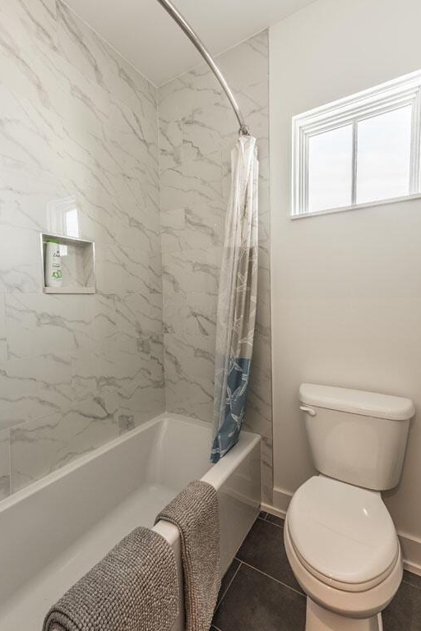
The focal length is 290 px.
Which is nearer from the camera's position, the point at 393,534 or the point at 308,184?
the point at 393,534

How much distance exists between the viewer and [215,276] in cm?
175

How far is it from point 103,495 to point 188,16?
2.46 meters

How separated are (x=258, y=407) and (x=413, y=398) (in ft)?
2.37

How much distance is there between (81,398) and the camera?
1.45m

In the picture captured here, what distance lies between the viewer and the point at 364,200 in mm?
1381

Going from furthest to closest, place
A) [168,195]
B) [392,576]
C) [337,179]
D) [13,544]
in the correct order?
[168,195]
[337,179]
[13,544]
[392,576]

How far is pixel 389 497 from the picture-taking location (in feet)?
4.55

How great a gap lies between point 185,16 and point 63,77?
0.68 metres

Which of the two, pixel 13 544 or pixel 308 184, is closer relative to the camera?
pixel 13 544

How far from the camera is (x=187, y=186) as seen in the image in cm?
180

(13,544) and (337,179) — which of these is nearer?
(13,544)

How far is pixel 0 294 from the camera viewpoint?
1.13m

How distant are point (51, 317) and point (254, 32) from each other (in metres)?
1.79

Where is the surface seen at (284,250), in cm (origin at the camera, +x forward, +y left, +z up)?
(153, -38, 34)

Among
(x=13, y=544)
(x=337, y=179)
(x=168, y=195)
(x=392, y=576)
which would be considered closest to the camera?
(x=392, y=576)

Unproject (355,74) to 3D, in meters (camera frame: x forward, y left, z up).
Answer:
(1.30, -0.64, 1.07)

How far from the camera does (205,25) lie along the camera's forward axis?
1.46m

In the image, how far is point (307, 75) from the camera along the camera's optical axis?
1.40m

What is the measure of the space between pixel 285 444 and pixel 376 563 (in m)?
0.72

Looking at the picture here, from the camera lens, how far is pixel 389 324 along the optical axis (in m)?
1.32

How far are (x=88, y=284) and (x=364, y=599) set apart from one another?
159cm

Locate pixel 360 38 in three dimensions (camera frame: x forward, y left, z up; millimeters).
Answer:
(1284, -653, 1216)
